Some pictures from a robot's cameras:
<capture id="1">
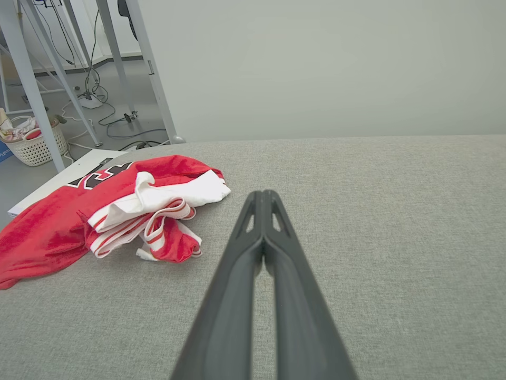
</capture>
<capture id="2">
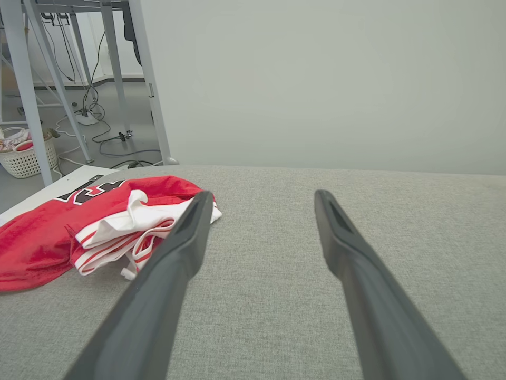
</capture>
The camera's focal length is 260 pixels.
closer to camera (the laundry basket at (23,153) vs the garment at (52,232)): The garment.
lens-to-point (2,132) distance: 45 inches.
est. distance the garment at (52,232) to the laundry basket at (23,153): 46 inches.
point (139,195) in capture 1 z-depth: 9 inches.
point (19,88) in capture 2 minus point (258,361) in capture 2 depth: 24 inches.
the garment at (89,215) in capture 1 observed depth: 9 inches.
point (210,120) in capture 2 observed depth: 26 inches.
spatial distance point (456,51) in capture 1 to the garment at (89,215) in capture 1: 28 inches.
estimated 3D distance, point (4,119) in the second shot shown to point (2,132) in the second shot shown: 40 inches.
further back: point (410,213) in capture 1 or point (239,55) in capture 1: Point (239,55) in capture 1.
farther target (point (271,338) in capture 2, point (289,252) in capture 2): Point (289,252) in capture 2.
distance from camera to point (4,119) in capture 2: 72 inches.
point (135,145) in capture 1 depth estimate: 50 inches.
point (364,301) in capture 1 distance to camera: 9 inches.
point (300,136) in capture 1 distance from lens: 27 inches.
